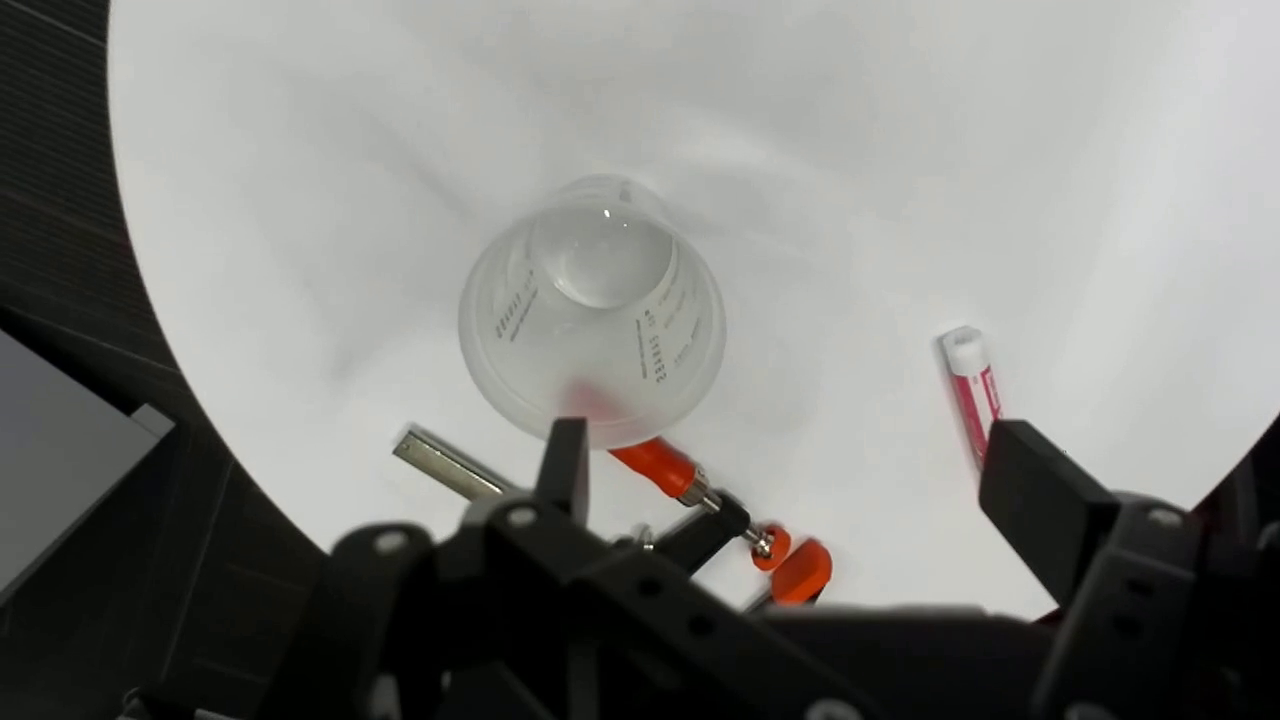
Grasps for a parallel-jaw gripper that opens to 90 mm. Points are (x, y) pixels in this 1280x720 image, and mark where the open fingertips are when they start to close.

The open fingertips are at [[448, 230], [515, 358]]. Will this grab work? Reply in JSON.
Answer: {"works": false, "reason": "finger_hits_object"}

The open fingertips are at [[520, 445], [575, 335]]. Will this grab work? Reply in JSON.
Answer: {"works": true}

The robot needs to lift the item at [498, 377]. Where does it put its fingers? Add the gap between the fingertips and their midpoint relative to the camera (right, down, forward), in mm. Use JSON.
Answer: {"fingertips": [[411, 295], [548, 267]], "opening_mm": 53, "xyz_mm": [-63, -31, 276]}

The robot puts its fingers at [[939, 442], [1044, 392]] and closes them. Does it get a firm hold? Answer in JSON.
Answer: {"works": false, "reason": "misses"}

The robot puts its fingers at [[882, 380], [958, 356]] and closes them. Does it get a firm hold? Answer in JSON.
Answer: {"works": false, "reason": "finger_hits_object"}

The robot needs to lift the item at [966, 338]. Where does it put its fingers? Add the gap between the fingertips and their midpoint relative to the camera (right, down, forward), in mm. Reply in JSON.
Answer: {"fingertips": [[930, 388], [1005, 361]], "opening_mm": 40, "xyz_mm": [168, 7, 384]}

